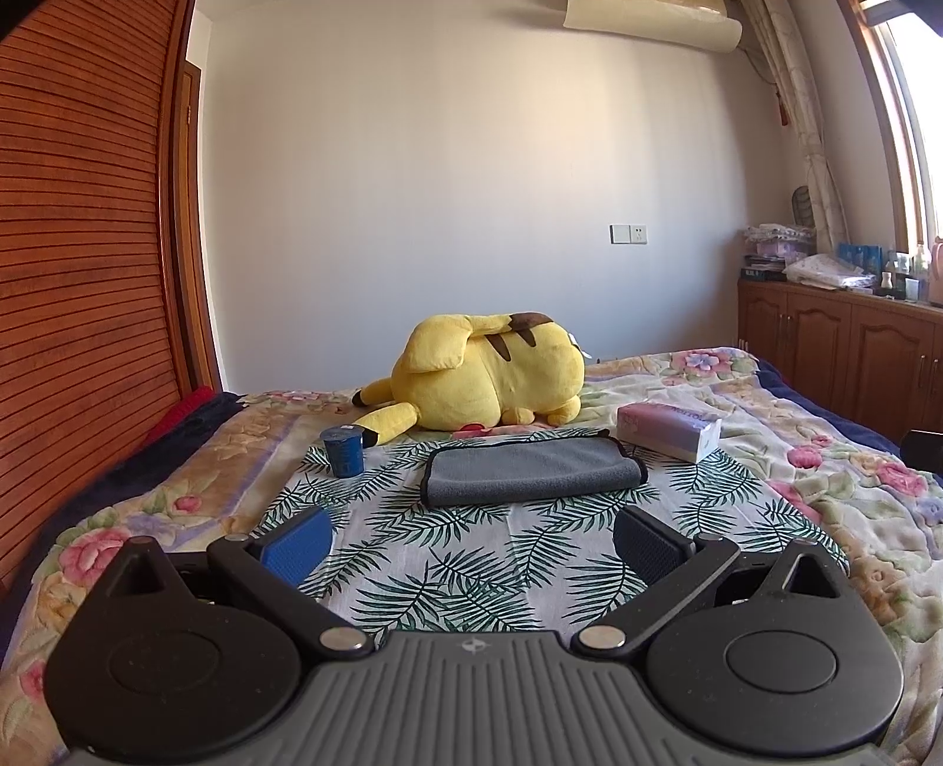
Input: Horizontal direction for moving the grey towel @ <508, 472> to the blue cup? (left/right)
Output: left
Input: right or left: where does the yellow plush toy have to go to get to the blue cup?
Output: left
